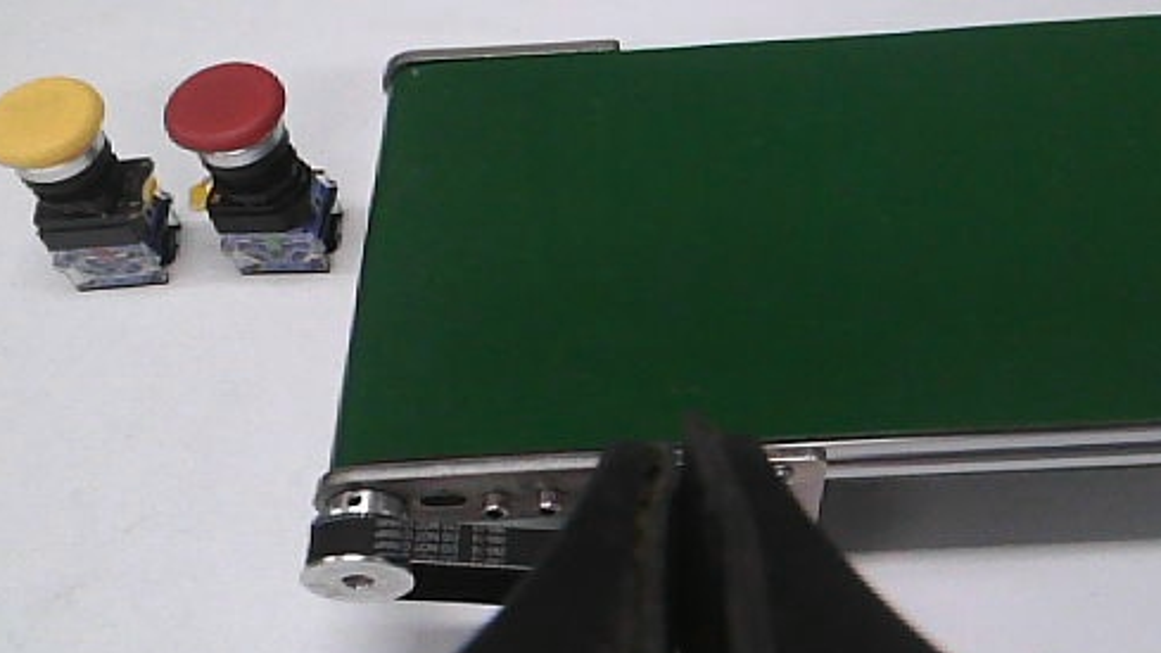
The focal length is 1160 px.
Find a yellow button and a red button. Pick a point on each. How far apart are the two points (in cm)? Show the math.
Yellow button: pixel (46, 122), depth ≈ 37.4 cm
Red button: pixel (226, 110), depth ≈ 37.5 cm
Difference across the image ≈ 5.7 cm
Depth difference = 37.5 - 37.4 = 0.1 cm
Total distance = sqrt(difference across the image^2 + depth difference^2) = sqrt(5.7^2 + 0.1^2) = 5.7 cm
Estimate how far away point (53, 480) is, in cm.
38.1
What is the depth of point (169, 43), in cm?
50.8
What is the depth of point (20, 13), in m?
0.52
